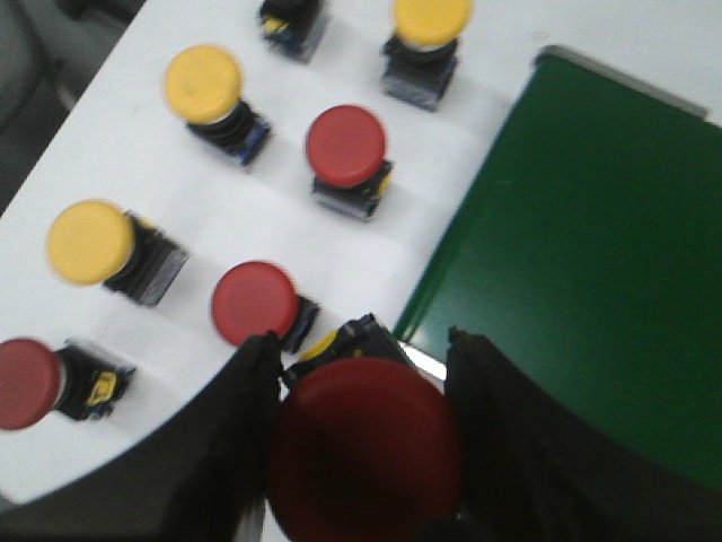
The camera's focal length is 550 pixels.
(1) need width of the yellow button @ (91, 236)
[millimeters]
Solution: approximately 38 millimeters
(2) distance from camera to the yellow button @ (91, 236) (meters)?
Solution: approximately 0.249 meters
